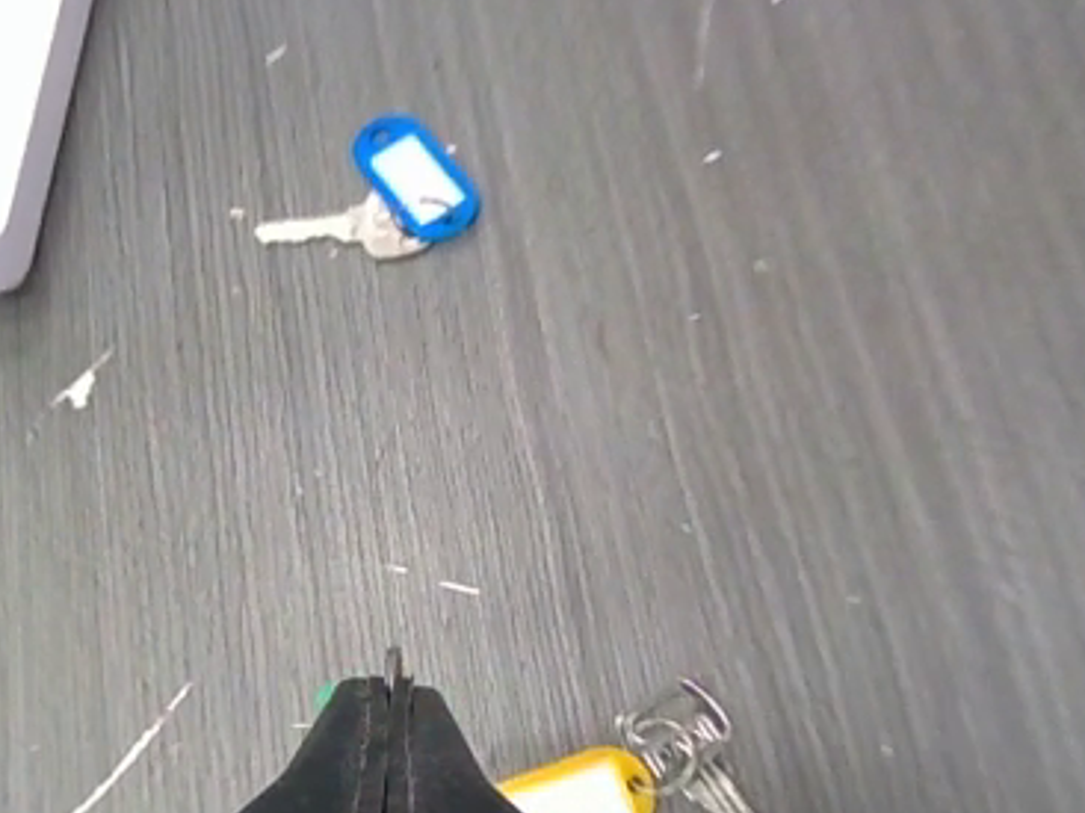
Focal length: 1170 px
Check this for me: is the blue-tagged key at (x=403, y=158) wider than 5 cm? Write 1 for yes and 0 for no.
0

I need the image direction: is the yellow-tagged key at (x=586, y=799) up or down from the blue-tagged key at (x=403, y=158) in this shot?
Down

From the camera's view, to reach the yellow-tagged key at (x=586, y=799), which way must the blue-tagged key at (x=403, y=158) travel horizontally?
Right

